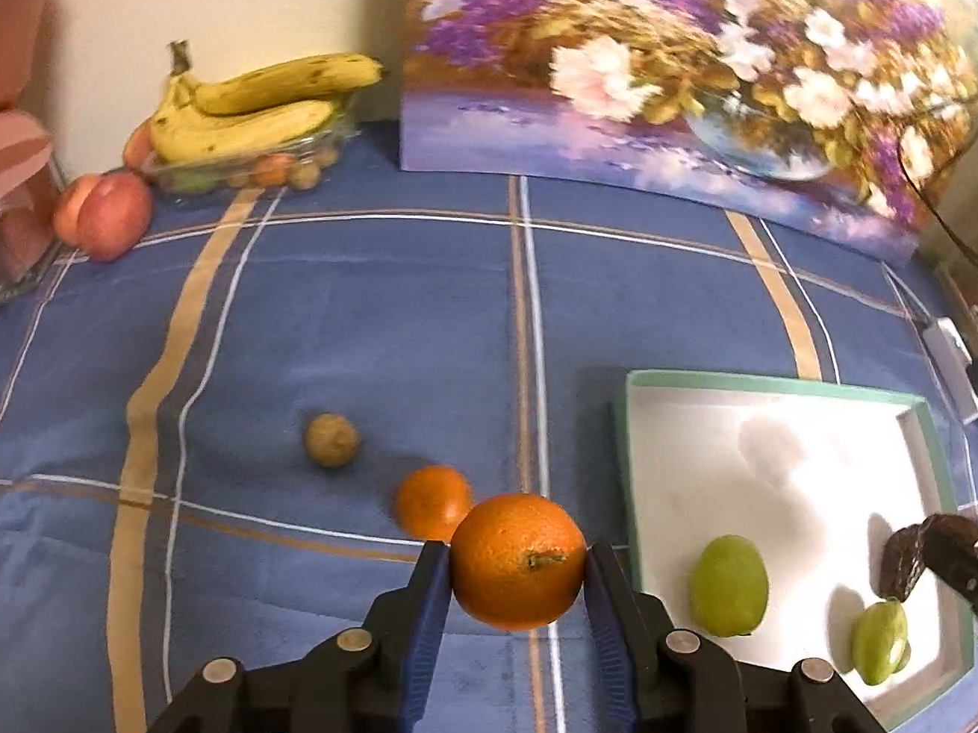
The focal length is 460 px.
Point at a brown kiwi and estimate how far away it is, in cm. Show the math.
Location: (331, 440)
Edges: (331, 413), (331, 469)
Apparent size = 469 - 413 = 56 px
Real size: about 2.7 cm
Depth = focal length * real size / apparent size = 460 * 2.7 / 56 = 22.2 cm
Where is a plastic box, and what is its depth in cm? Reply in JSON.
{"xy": [237, 174], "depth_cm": 29.0}
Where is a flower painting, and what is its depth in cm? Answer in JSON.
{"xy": [692, 57], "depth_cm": 24.7}
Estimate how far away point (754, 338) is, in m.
0.289
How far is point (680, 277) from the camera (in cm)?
30.6
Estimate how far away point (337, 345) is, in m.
0.250
